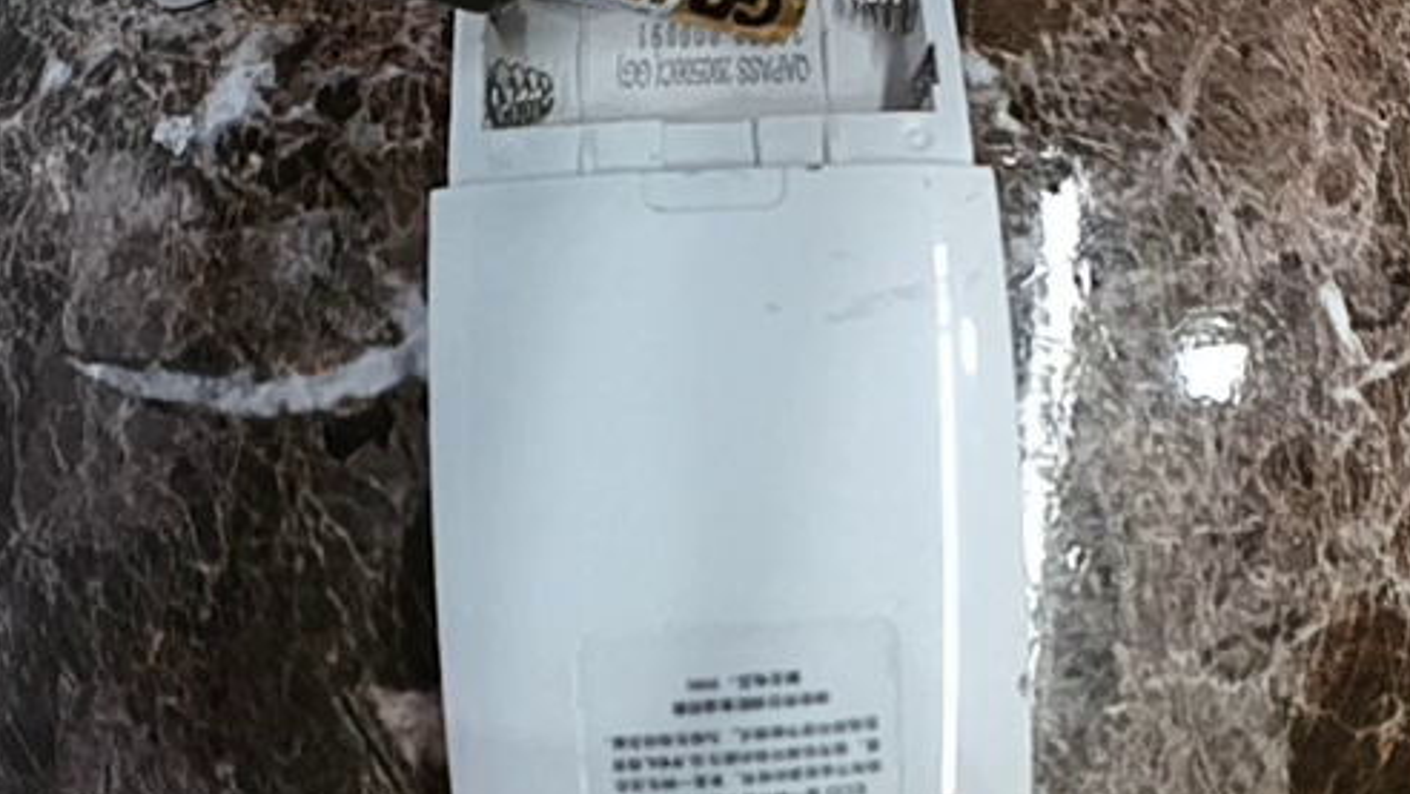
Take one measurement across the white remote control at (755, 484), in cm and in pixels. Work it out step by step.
Physical size ≈ 5.3 cm
Opposite edges: (434, 501), (1018, 471)
Apparent size = √((1018 - 434)² + (501 - 471)²) = 585 px
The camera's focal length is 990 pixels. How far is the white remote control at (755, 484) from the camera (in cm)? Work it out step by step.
Distance from the camera = focal length · physical size / apparent size = 990 · 5.3 / 585 = 9.0 cm
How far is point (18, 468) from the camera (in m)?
0.10
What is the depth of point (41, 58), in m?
0.11
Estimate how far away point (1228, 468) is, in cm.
10.6
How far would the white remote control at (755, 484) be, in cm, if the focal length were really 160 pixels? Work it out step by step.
Distance from the camera = focal length · physical size / apparent size = 160 · 5.3 / 585 = 1.4 cm
